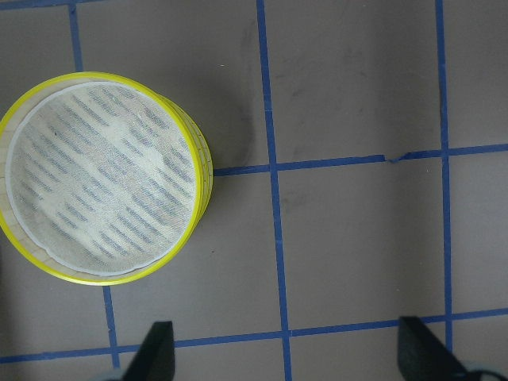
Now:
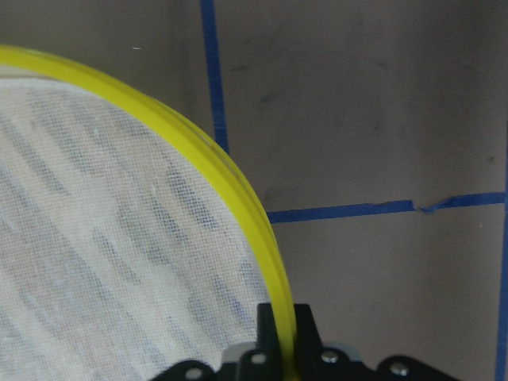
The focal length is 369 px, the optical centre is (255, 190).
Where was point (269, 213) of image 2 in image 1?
[297, 162]
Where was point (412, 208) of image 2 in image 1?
[384, 159]
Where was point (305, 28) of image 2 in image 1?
[317, 53]
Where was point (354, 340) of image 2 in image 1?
[351, 246]
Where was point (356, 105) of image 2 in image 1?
[348, 97]
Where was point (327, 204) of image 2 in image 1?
[332, 157]
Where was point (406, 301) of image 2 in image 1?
[383, 220]
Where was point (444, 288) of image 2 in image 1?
[407, 212]
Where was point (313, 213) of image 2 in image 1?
[323, 162]
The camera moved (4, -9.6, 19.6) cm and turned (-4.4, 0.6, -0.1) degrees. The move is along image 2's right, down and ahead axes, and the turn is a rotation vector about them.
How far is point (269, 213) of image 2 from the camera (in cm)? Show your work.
Same point in image 1: (297, 162)
Lens distortion: small
Without the rotation = (297, 162) rotated by (4.4, -0.6, 0.1) degrees = (294, 133)
Parallax in y = 133 - 213 = -80 px
Pixels from centre = 133 - 190 = -57 px
Depth = (focal length · move down - pixels from centre · move ahead) / parallax = (369 · (-9.6) - (-57) · 19.6) / (-80) = (-3542.4 - (-1117.2)) / (-80) = -2425.2 / (-80) = 30.3 cm
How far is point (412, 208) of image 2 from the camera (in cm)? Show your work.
Same point in image 1: (384, 159)
Lens distortion: small
Without the rotation = (384, 159) rotated by (4.4, -0.6, 0.1) degrees = (381, 131)
Parallax in y = 131 - 208 = -77 px
Pixels from centre = 131 - 190 = -59 px
Depth = (focal length · move down - pixels from centre · move ahead) / parallax = (369 · (-9.6) - (-59) · 19.6) / (-77) = (-3542.4 - (-1156.4)) / (-77) = -2386 / (-77) = 31.0 cm
